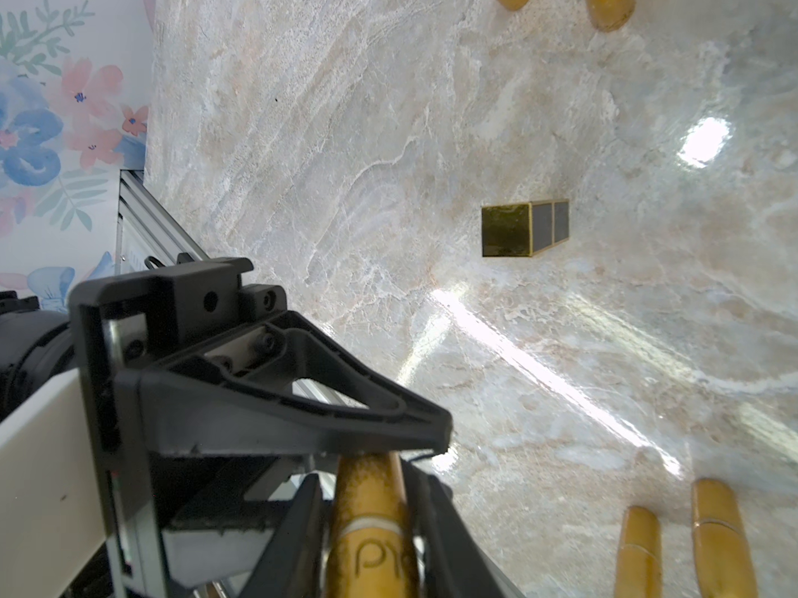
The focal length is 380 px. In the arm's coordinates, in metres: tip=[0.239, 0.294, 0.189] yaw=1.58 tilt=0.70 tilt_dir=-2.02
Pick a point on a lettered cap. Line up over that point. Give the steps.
Lettered cap: pixel (375, 558)
Going straight down, the gripper lands at: (378, 493)
Gap right in the picture ≈ 0.011 m
Gap up in the picture ≈ 0.001 m
Picture right, in the arm's axes = (cos(yaw), sin(yaw)) = (cos(1.58), sin(1.58)) = (-0.009, 1.000)
Picture up, in the arm's axes = (-sin(yaw), cos(yaw)) = (-1.000, -0.009)
Move = gap right × picture right + gap up × picture up = 0.011 × (-0.009, 1.000) + 0.001 × (-1.000, -0.009) = (-0.001, 0.011) m
Target = tip + move = (0.239, 0.294) + (-0.001, 0.011) = (0.238, 0.305) m
Length of the move = √((-0.001)² + 0.011²) = 0.011 m
Lined up before moving (within 0.02 m)? 0.011 < 0.02, so yes
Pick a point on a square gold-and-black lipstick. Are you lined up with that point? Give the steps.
Square gold-and-black lipstick: pixel (524, 226)
Going straight down, the gripper lands at: (378, 493)
Gap right in the picture ≈ 0.002 m
Gap up in the picture ≈ 0.059 m
Picture right, in the arm's axes = (cos(yaw), sin(yaw)) = (cos(1.58), sin(1.58)) = (-0.009, 1.000)
Picture up, in the arm's axes = (-sin(yaw), cos(yaw)) = (-1.000, -0.009)
Move = gap right × picture right + gap up × picture up = 0.002 × (-0.009, 1.000) + 0.059 × (-1.000, -0.009) = (-0.059, 0.001) m
Target = tip + move = (0.239, 0.294) + (-0.059, 0.001) = (0.180, 0.295) m
Length of the move = √((-0.059)² + 0.001²) = 0.059 m
Lined up (within 0.02 m)? 0.059 ≥ 0.02, so no
